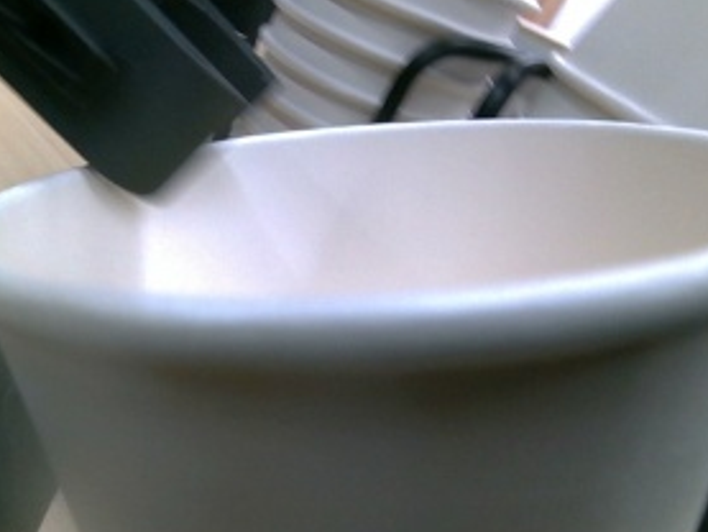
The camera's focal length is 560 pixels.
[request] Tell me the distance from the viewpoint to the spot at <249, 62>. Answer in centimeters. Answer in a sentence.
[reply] I'd say 14.2 cm.
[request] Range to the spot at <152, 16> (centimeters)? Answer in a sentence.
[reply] The camera is 7.0 cm from the spot at <152, 16>.
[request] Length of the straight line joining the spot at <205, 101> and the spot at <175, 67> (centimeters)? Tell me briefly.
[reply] Looks like 0.5 cm.
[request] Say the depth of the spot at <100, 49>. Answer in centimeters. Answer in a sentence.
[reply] That's 6.8 cm.
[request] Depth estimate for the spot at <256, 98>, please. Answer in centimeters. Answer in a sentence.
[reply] The spot at <256, 98> sits about 14.5 cm away.
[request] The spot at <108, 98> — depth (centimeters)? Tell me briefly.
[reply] Roughly 6.4 cm from the viewpoint.
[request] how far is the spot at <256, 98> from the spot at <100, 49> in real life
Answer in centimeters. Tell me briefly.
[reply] About 7.9 cm.
